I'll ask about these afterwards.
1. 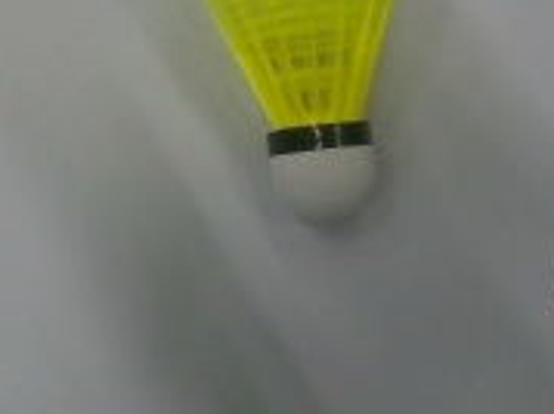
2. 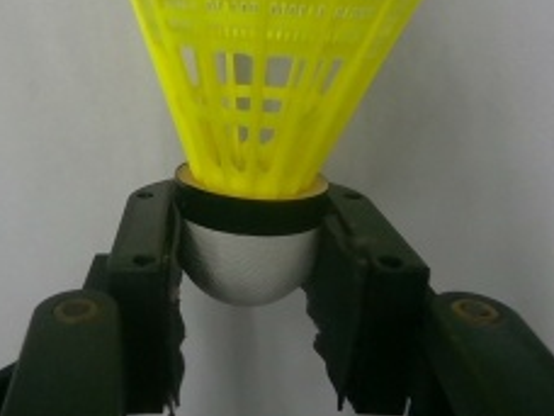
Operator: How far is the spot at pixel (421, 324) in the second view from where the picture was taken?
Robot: 74 millimeters
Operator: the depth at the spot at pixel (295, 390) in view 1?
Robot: 175 millimeters
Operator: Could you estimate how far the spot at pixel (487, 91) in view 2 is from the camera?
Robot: 146 millimeters
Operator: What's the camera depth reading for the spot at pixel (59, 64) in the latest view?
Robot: 128 millimeters
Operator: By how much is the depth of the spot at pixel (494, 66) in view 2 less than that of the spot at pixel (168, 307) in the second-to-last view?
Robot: 29 millimeters
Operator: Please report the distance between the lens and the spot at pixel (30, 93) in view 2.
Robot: 127 millimeters
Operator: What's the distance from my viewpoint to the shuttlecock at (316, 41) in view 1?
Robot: 158 millimeters
